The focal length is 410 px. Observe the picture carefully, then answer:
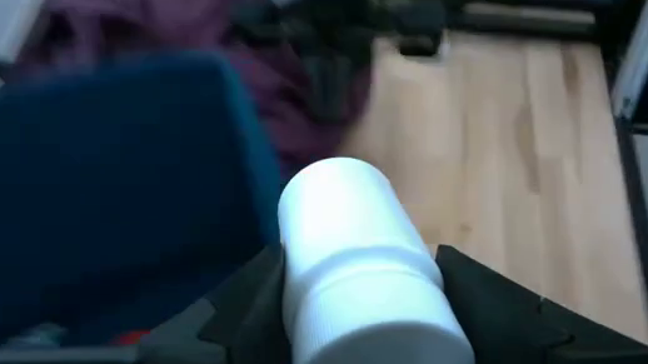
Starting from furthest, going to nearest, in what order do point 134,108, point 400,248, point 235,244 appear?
point 235,244 > point 134,108 > point 400,248

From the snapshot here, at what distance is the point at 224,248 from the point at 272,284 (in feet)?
0.97

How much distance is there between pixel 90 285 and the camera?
35.1 cm

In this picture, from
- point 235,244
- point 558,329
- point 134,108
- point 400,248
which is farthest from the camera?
point 235,244

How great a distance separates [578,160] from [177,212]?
51.9cm

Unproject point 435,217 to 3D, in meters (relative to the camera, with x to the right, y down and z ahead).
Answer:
(0.139, 0.044, 0.501)

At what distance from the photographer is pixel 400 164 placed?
0.53 m

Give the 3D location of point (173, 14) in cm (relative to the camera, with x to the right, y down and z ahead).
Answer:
(-18.2, -20.2, 49.0)

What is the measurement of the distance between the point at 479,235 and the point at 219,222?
318 millimetres

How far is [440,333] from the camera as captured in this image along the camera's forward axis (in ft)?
0.23

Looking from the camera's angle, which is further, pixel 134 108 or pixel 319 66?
pixel 319 66

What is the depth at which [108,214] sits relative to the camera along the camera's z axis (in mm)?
297

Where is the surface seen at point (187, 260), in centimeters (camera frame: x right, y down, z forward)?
(-12.5, 7.2, 36.6)

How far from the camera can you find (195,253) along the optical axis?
1.188ft

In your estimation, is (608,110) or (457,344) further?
(608,110)

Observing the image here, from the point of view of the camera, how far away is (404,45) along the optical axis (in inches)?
15.55

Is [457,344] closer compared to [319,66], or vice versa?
[457,344]

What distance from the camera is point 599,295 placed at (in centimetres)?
46.0

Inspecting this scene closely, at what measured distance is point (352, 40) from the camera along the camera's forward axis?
0.38 m

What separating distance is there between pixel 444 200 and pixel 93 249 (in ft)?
1.28

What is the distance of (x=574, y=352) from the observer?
2.18 inches

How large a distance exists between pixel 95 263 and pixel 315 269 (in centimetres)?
31.6

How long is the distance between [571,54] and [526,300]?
0.71 m
